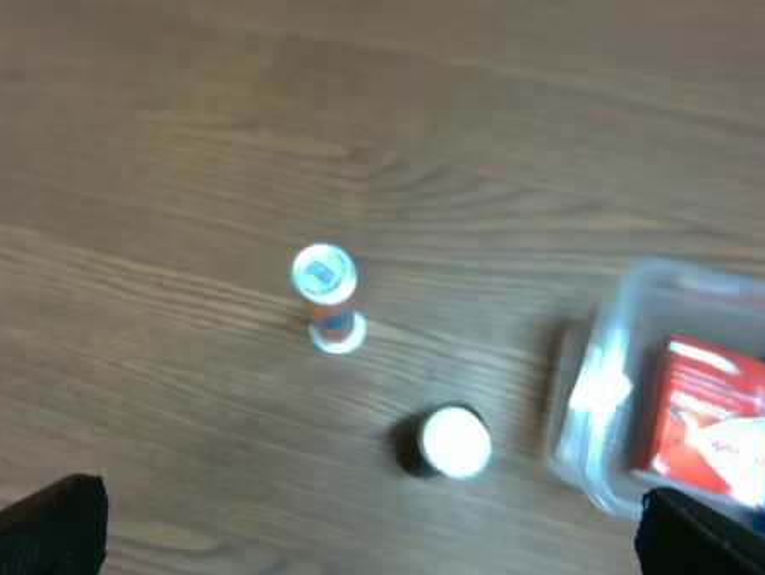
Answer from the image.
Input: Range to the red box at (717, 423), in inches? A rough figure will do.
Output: 13 inches
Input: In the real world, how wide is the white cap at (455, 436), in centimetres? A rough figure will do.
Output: 3 centimetres
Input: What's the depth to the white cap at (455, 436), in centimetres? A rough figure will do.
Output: 26 centimetres
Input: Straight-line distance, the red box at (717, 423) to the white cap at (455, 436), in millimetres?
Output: 189 millimetres
